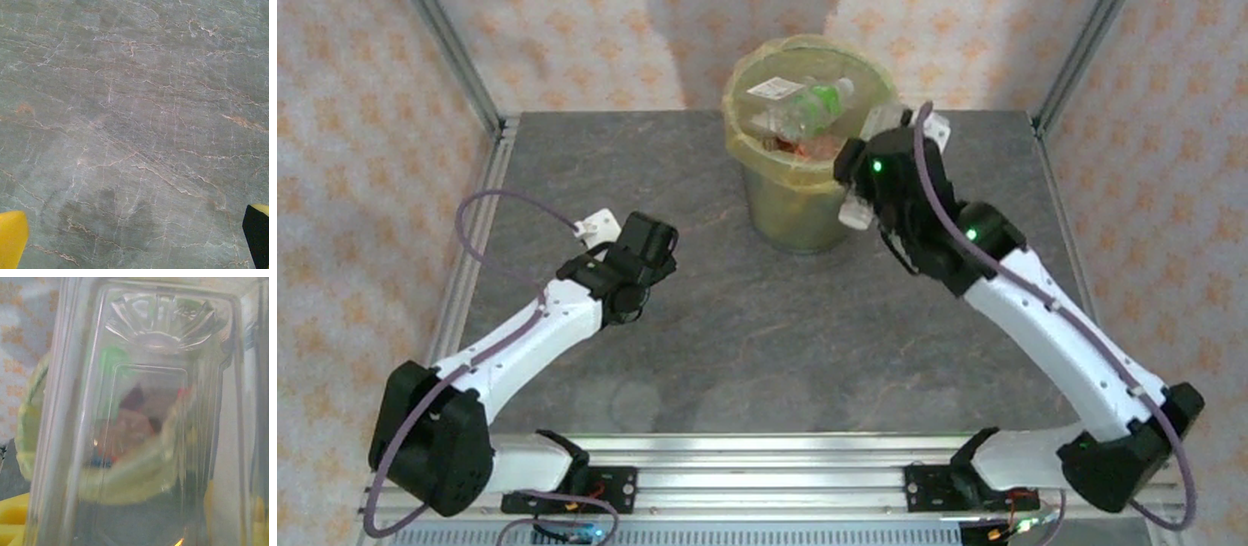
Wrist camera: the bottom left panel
**Is it the case that pixel (259, 299) lies farther from the camera than pixel (33, 455)? Answer yes or no.**
yes

**Which is closer to where the photo was taken from, pixel (21, 459) or pixel (6, 515)? Tell me briefly.**
Pixel (6, 515) is closest.

**Pixel (6, 515) and pixel (6, 458): distance? Tell me briefly.**
82.4cm

